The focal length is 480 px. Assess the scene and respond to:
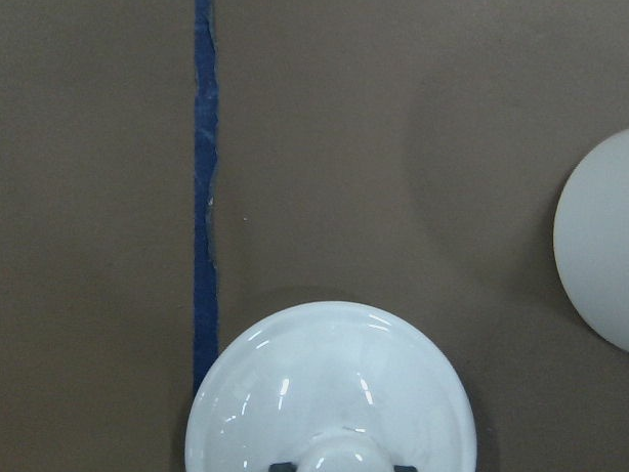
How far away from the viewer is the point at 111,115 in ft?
0.630

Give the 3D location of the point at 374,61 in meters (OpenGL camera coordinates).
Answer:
(0.025, 0.074, -0.202)

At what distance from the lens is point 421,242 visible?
0.200 metres

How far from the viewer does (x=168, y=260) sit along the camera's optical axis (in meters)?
0.191

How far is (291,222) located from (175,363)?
73 mm

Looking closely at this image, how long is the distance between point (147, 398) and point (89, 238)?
6.8 centimetres

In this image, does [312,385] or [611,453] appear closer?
[312,385]

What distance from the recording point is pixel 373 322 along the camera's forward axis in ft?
0.607

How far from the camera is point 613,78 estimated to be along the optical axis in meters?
0.210

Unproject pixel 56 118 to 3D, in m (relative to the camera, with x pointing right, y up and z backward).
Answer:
(-0.104, 0.048, -0.190)

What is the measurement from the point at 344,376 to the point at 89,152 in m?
0.135

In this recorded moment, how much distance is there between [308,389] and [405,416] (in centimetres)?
3.8

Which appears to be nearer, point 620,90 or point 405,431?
point 405,431

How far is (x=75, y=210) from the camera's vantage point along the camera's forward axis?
18.9cm

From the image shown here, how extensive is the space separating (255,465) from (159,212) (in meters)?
0.105

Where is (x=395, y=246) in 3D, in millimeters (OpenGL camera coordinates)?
(34, -4, -199)

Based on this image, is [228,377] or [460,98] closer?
[228,377]

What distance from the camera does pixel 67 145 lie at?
7.49 inches

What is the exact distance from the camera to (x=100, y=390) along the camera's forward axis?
187mm

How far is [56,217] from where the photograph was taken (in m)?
0.189

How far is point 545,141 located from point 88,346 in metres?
0.208
